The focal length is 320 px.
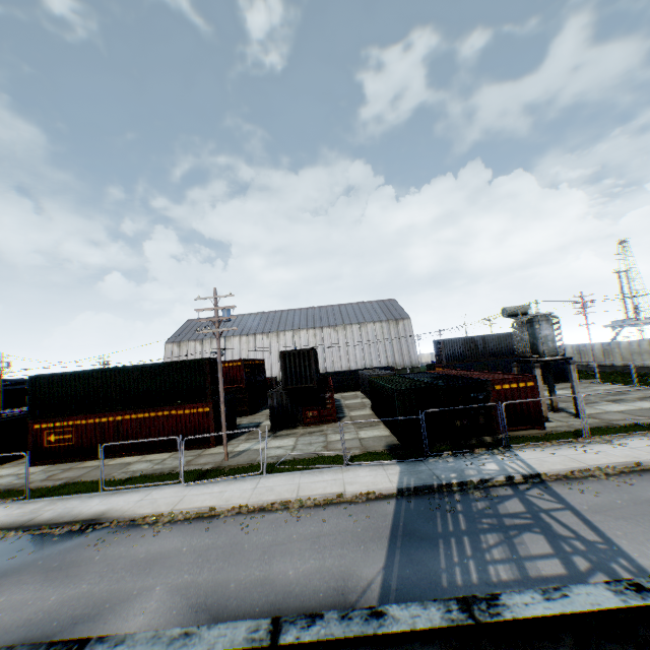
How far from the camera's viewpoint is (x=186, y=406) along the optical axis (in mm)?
21797

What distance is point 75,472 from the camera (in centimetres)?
1895

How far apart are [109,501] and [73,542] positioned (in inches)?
120

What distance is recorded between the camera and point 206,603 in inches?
293

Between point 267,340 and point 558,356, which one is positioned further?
point 267,340

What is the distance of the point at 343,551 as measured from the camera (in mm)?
8867

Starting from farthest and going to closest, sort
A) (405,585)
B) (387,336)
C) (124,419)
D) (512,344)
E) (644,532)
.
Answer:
(387,336), (512,344), (124,419), (644,532), (405,585)

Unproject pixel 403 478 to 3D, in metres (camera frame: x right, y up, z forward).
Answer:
(3.15, -6.15, 13.00)

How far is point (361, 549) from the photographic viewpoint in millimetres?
8875

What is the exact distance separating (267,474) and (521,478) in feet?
34.6

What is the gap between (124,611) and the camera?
745 cm

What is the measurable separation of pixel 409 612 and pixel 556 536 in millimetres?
9404

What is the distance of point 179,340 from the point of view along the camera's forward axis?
63.1 metres

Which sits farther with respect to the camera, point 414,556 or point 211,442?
point 211,442

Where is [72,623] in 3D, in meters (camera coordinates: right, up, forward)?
(-5.64, -6.66, 7.26)

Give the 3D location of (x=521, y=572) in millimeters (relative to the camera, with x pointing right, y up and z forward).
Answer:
(4471, -5627, 7395)

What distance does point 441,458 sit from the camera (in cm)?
1492

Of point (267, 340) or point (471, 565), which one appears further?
point (267, 340)

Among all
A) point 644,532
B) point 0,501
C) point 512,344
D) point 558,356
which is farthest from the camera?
point 512,344

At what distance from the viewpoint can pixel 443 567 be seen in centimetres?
784

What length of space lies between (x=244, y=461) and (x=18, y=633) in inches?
426

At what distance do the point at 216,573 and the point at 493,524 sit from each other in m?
7.80

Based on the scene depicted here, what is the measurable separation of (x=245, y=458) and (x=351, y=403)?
18.5 m
